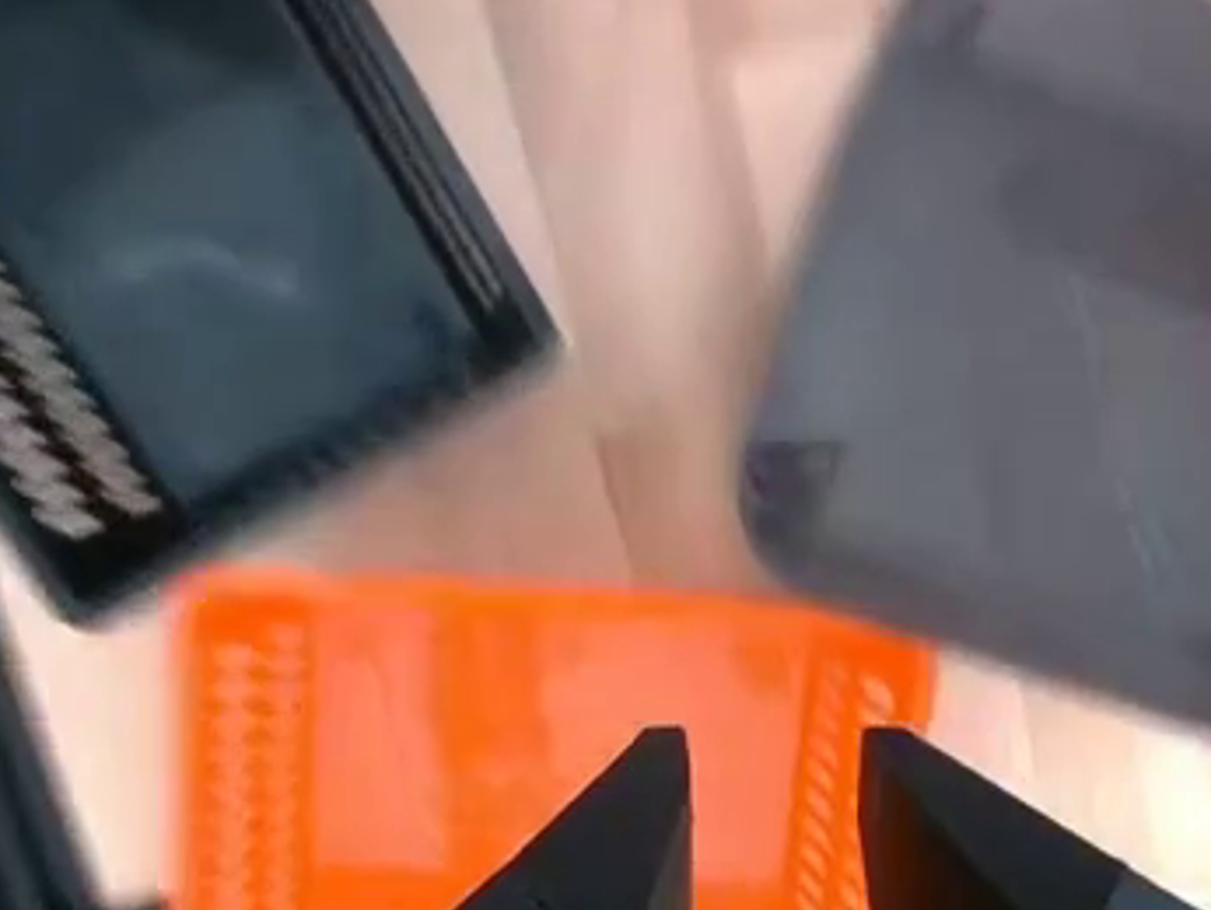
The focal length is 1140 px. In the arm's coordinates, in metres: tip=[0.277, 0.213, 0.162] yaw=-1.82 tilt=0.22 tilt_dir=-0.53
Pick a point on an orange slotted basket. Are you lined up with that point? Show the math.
Orange slotted basket: at (411, 796)
Where the gripper would land: (684, 543)
Gap right in the picture ≈ -0.070 m
Gap up in the picture ≈ -0.063 m
Picture right, in the arm's axes = (cos(yaw), sin(yaw)) = (cos(-1.82), sin(-1.82)) = (-0.247, -0.969)
Picture up, in the arm's axes = (-sin(yaw), cos(yaw)) = (0.969, -0.247)
Move = gap right · picture right + gap up · picture up = -0.070 · (-0.247, -0.969) + (-0.063) · (0.969, -0.247) = (-0.044, 0.083) m
Target = tip + move = (0.277, 0.213) + (-0.044, 0.083) = (0.233, 0.296) m
Length of the move = √((-0.044)² + 0.083²) = 0.094 m
Lined up (within 0.02 m)? 0.094 ≥ 0.02, so no
